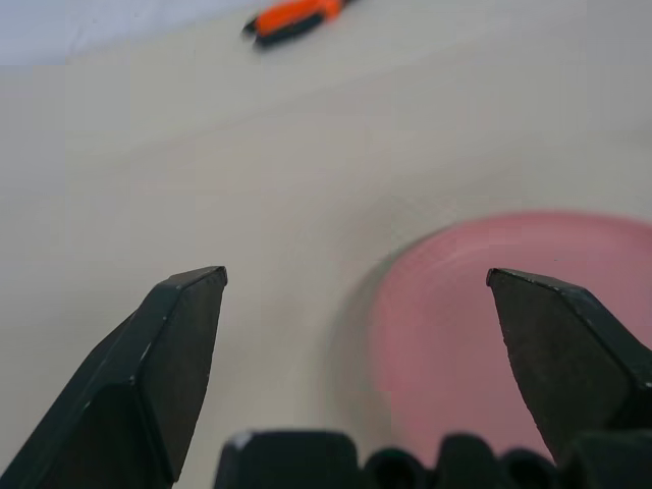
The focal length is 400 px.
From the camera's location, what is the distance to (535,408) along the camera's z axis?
0.268 feet

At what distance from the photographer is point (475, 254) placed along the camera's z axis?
9.63 inches

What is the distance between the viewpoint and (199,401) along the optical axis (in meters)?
0.081

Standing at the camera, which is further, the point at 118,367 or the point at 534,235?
the point at 534,235

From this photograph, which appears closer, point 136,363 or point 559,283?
point 136,363

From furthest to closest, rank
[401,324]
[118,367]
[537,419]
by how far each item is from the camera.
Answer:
1. [401,324]
2. [537,419]
3. [118,367]

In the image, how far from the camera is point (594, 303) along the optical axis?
74mm

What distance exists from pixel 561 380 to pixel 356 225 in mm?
205

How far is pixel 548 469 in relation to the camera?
0.174 ft

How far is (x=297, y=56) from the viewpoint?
0.402 metres

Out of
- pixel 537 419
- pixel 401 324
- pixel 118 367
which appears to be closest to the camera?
pixel 118 367

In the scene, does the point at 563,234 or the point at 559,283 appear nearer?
the point at 559,283

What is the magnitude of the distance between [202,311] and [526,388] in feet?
0.232

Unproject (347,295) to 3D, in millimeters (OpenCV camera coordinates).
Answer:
(13, 30, 243)

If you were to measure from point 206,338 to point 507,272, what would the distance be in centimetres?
7.2

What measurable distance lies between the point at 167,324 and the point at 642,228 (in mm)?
281

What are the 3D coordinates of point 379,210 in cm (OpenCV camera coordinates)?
(3.7, -2.5, 27.9)

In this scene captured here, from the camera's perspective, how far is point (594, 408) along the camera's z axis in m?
0.066

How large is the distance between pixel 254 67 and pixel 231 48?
0.161 feet

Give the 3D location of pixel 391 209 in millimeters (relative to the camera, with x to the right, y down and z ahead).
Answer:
(45, -25, 279)

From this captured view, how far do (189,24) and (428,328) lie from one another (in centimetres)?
44.6

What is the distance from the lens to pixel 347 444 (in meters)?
0.051

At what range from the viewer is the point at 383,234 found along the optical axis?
0.267m
